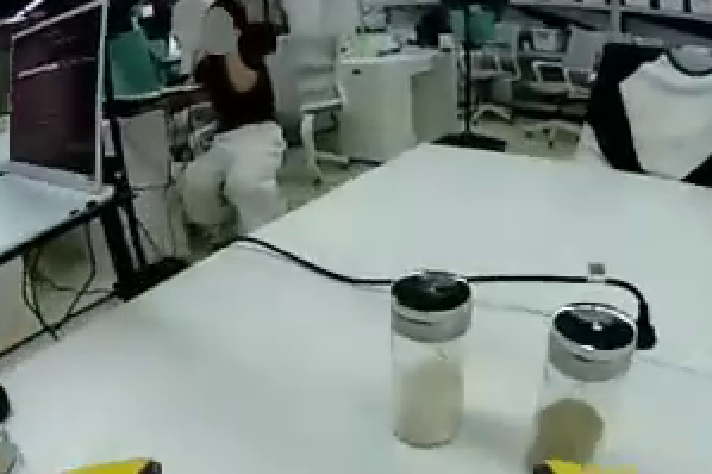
Where along the depth axis is the bottle near <429, 303>, counting from the camera? Use centimeters. Just the number. -> 30.7
How much jaw opening does the bottle near <429, 303> require? Use centimeters. Just the number. -> 4.4
Using depth, how far is the monitor near <58, 53> from the bottle near <429, 303>? Use centimeters. Just the number. -> 60.7
Give the depth of the monitor near <58, 53> relative to the camera. Use centimeters. Just the number. -> 57.8
